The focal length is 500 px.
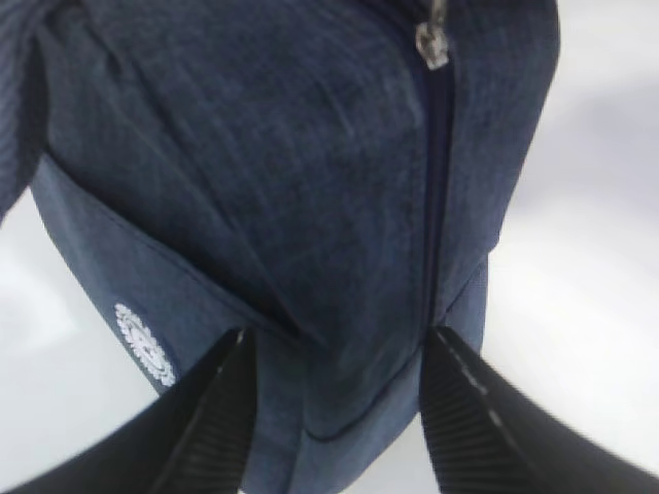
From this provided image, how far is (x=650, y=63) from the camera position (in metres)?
0.363

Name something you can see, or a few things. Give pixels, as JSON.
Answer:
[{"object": "small white round emblem", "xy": [145, 345]}, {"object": "silver slider", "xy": [432, 42]}]

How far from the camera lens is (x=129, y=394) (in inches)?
10.18

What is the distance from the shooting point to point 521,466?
2.61 inches

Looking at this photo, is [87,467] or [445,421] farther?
[445,421]

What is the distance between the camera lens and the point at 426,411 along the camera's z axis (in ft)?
0.368

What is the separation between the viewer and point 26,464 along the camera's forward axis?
0.244 m

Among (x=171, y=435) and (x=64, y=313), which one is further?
(x=64, y=313)

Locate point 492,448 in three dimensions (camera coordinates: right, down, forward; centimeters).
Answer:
(2.4, 3.2, 7.4)

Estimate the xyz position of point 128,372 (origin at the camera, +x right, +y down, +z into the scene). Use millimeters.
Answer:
(-105, 74, 265)

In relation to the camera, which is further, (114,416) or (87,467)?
(114,416)

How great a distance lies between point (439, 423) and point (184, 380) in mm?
51

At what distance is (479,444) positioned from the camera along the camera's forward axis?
0.080 m

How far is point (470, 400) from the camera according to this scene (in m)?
0.086

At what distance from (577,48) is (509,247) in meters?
0.183

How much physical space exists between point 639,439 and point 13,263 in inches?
13.66

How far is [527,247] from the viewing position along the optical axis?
0.957ft

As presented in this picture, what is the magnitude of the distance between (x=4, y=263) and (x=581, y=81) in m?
0.393
